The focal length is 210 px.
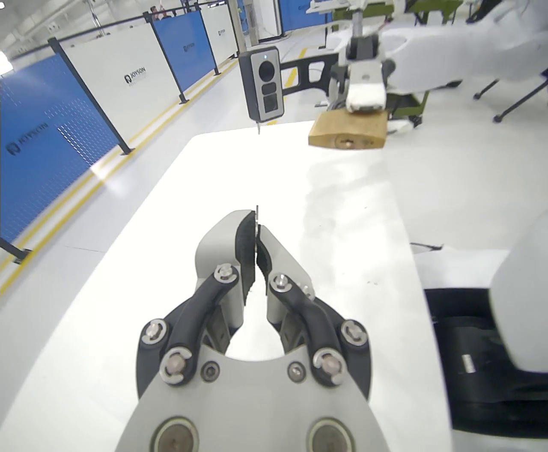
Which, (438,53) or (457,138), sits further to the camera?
(457,138)

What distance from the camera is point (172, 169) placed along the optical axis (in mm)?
613

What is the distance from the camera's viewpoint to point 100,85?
1961 millimetres

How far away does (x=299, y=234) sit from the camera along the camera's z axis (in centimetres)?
37.3

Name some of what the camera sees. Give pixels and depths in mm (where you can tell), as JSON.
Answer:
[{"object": "padlock", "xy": [349, 130], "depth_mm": 120}, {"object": "thin metal key", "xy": [257, 214]}]

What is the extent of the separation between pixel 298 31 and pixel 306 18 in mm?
371

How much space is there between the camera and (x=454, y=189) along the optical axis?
1127mm

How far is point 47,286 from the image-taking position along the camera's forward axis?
4.144 feet

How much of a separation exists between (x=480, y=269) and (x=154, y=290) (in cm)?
76.6

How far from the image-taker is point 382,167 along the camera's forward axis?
17.34 inches

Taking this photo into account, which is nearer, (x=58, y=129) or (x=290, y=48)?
(x=58, y=129)

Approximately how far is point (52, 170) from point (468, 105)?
3687 mm

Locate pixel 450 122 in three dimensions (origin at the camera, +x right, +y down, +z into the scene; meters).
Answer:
(1.529, -0.843, 1.519)

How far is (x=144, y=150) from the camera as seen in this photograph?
2.280 meters

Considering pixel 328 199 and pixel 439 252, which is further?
pixel 439 252

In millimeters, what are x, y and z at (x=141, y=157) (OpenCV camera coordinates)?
(-1276, -764, 2173)

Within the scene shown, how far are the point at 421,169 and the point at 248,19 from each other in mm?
5608

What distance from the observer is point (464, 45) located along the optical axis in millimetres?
225
